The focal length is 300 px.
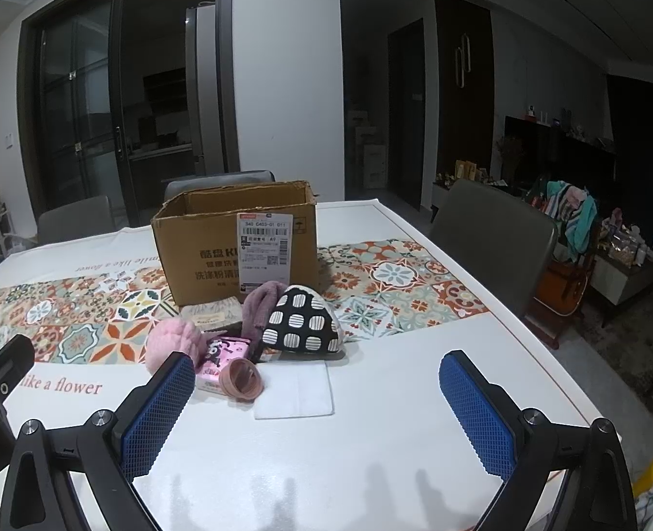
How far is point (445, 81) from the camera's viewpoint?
214.0 cm

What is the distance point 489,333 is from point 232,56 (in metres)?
1.633

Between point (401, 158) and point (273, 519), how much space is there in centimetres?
360.4

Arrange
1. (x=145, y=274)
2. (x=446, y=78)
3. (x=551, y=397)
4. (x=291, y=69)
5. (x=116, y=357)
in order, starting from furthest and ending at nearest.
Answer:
(x=446, y=78) → (x=291, y=69) → (x=145, y=274) → (x=116, y=357) → (x=551, y=397)

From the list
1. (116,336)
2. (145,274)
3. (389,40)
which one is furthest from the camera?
(389,40)

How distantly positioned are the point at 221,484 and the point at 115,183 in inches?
76.00

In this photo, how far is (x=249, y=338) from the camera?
0.348 metres

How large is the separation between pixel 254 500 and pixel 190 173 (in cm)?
358.4

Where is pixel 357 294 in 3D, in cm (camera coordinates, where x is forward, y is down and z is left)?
(46.5, 4.5, -4.8)

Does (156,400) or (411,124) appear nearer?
(156,400)

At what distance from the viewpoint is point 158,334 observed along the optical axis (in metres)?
0.281

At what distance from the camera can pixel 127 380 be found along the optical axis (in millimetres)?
293

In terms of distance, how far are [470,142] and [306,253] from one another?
272.7 centimetres

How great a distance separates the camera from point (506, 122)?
7.385 ft

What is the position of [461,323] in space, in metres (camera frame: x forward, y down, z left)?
(0.393, 0.082, -0.194)

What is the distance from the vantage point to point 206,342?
33.0cm

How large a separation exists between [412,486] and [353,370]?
15.4 centimetres

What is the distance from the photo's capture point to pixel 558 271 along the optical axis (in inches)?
47.87

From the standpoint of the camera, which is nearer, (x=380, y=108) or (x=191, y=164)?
(x=191, y=164)

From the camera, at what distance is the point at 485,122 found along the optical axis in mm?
2365

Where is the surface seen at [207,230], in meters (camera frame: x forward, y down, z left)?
(0.375, -0.047, 0.158)

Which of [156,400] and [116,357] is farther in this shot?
[116,357]

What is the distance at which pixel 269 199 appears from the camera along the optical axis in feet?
1.667
